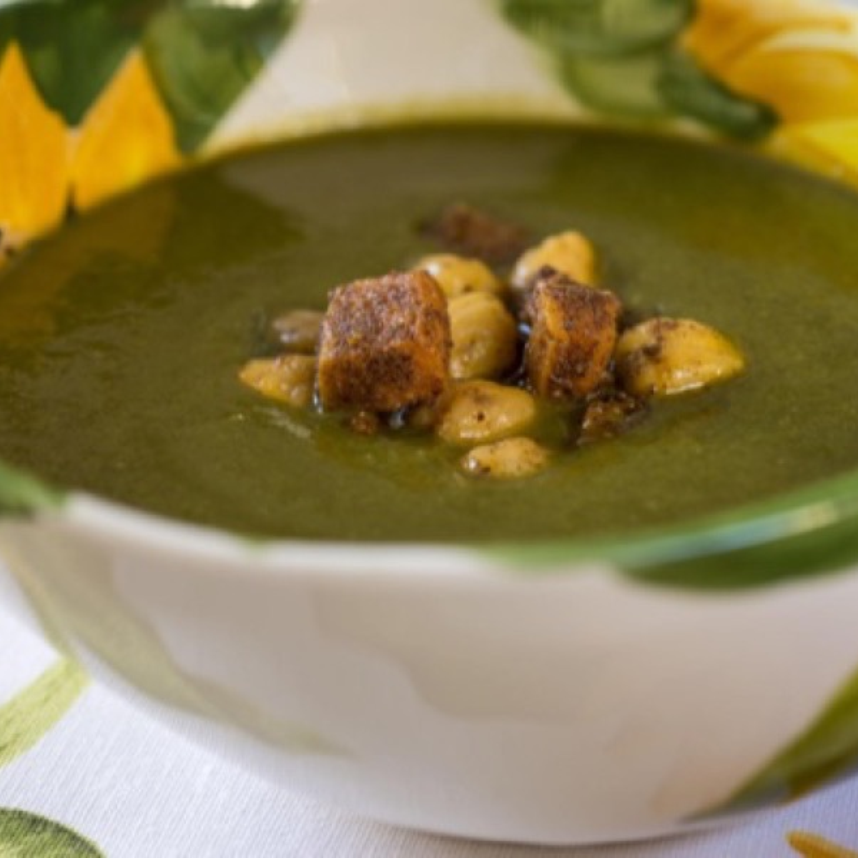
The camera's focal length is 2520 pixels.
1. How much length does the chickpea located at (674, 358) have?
about 1.3 centimetres
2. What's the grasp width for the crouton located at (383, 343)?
about 1.4 centimetres
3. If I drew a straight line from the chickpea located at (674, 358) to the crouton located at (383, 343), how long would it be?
about 3.0 centimetres
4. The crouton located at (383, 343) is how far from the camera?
about 23.8 centimetres
